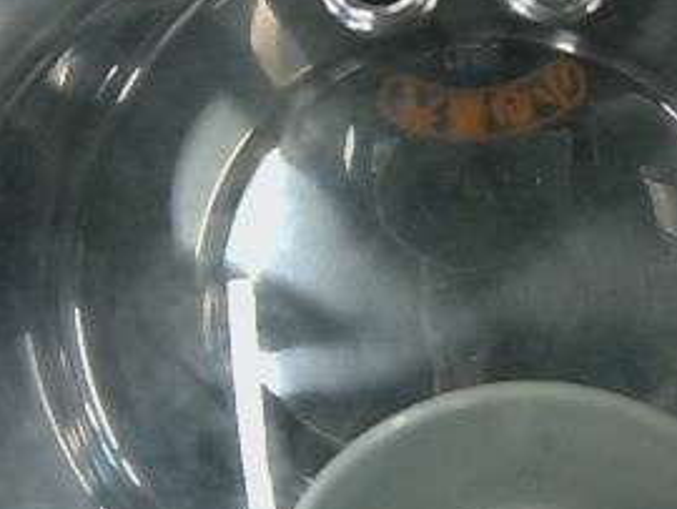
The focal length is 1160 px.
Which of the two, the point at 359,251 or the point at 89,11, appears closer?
the point at 89,11

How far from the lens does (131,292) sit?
232 millimetres

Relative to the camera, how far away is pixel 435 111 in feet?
0.72

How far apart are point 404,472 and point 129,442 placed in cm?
10.1

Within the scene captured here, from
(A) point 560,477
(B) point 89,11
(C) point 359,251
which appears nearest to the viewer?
(A) point 560,477

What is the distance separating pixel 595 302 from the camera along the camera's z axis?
9.20 inches

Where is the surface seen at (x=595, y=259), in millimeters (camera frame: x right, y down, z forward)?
(52, 1, 231)

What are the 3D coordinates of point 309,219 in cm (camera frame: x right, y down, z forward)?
(-0.6, -0.7, 23.0)

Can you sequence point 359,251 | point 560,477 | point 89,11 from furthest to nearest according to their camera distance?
point 359,251
point 89,11
point 560,477

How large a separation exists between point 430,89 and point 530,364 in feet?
0.20

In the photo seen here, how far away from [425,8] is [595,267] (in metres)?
0.06

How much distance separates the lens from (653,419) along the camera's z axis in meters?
0.15

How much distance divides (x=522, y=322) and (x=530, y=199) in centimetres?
2.6

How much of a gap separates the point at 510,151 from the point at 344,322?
0.05m

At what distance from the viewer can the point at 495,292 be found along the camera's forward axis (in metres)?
0.23

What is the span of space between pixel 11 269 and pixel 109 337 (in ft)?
0.09

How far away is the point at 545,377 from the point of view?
0.24 metres

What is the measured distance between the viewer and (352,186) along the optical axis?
227 mm

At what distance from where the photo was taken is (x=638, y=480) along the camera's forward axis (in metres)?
0.15

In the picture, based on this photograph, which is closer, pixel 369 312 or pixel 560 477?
pixel 560 477

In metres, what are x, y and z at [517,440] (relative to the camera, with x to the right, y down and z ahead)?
(0.024, 0.025, 0.153)

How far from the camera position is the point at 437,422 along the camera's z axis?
155 mm
